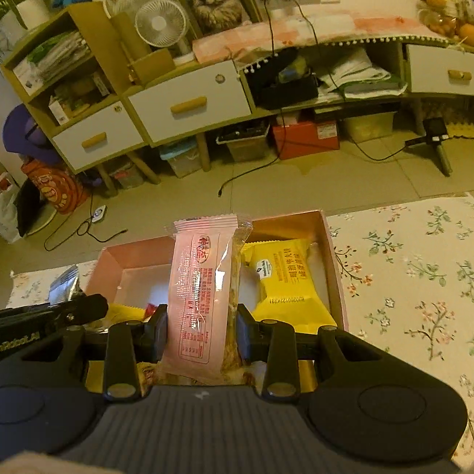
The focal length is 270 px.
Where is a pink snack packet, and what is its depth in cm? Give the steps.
Location: (199, 283)
Edges: (191, 377), (207, 217)
Size in the image = sqrt((207 - 191)**2 + (377 - 217)**2) = 161 px
Physical size ~ 8.1 cm
Distance from the camera = focal length * physical size / size in the image = 270 * 8.1 / 161 = 13.6 cm
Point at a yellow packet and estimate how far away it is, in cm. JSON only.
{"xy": [289, 298], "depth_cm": 17.8}
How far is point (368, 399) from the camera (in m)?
0.046
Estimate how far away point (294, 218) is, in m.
0.240
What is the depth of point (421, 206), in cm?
23.1
